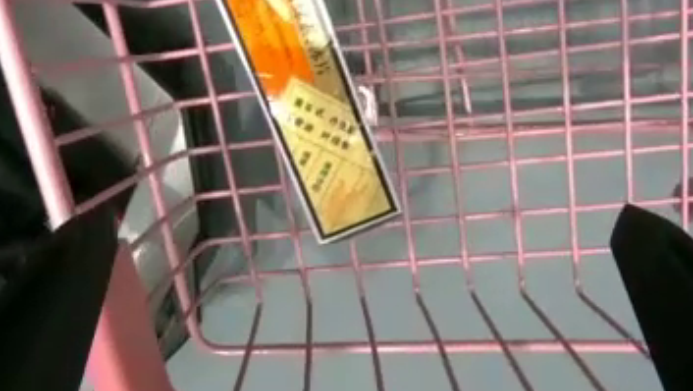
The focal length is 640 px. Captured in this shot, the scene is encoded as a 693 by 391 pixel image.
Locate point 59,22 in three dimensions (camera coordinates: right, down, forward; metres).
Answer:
(-0.299, -0.177, 0.670)

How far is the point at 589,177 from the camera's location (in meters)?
0.913

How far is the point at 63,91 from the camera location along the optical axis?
689mm

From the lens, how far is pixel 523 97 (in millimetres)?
859

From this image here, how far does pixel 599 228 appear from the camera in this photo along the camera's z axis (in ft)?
2.989

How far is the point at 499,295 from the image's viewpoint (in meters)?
0.964

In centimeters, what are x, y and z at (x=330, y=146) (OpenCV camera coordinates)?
(-0.9, -2.0, 28.5)

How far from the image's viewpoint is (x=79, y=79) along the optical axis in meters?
0.694

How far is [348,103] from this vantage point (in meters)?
0.285

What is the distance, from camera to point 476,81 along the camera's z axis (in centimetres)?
84.7

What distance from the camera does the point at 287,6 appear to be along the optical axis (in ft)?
0.896
